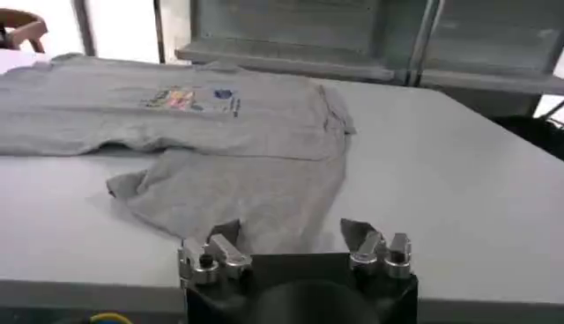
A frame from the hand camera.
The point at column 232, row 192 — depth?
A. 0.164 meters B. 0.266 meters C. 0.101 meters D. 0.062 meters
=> B
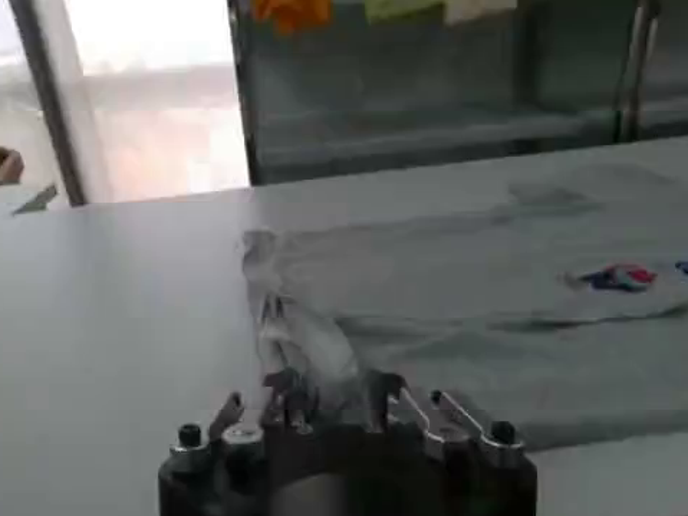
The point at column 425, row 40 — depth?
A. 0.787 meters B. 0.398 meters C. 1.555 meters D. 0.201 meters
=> C
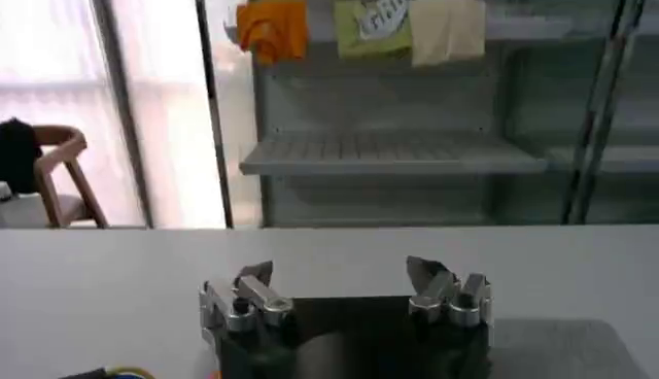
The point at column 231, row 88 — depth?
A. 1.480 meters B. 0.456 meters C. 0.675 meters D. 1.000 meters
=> A
